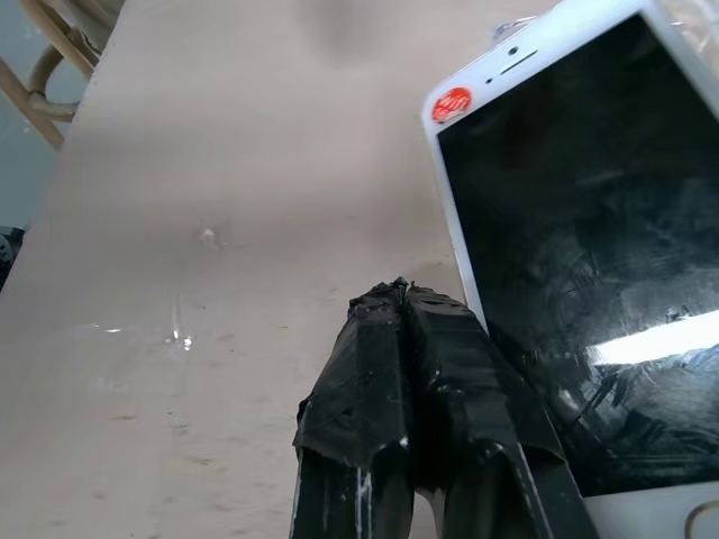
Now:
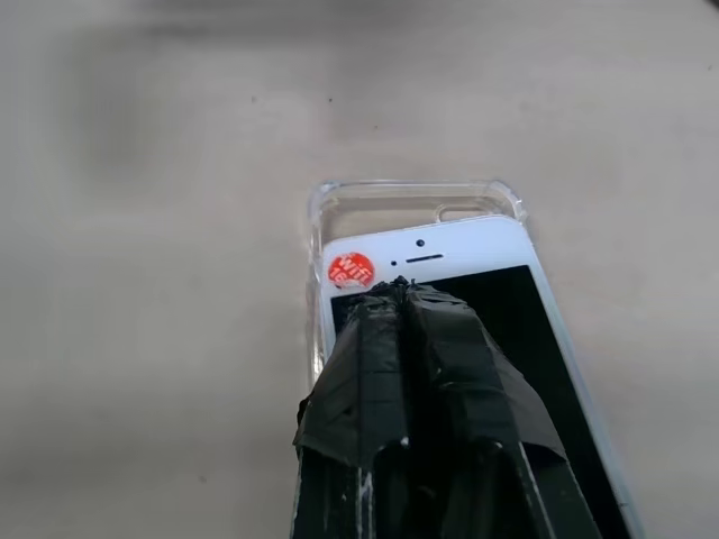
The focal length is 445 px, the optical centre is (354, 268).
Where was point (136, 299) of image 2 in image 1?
[334, 134]
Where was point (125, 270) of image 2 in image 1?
[323, 114]
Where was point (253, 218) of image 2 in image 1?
[427, 71]
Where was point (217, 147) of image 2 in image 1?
[391, 22]
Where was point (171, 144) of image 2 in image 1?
[352, 23]
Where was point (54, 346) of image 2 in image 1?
[273, 169]
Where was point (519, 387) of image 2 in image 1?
on the gripper
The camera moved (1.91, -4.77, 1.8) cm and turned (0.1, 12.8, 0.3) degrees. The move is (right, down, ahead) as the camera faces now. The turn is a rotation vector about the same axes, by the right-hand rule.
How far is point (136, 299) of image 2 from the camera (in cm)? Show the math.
In image 1: (334, 134)
Lens distortion: small
Without the rotation = (334, 134) rotated by (-0.1, -12.8, -0.3) degrees = (231, 130)
Shift in y = 130 − 299 = -169 px
Pixels from centre = 130 − 268 = -138 px
Depth = (focal length × move down − pixels from centre × move ahead) / shift = (445 × (-4.77) − (-138) × 1.8) / (-169) = (-2122.65 − (-248.4)) / (-169) = -1874.25 / (-169) = 11.1 cm
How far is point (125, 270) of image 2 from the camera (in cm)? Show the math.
In image 1: (323, 114)
Lens distortion: small
Without the rotation = (323, 114) rotated by (-0.1, -12.8, -0.3) degrees = (219, 109)
Shift in y = 109 − 270 = -161 px
Pixels from centre = 109 − 268 = -159 px
Depth = (focal length × move down − pixels from centre × move ahead) / shift = (445 × (-4.77) − (-159) × 1.8) / (-161) = (-2122.65 − (-286.2)) / (-161) = -1836.45 / (-161) = 11.4 cm
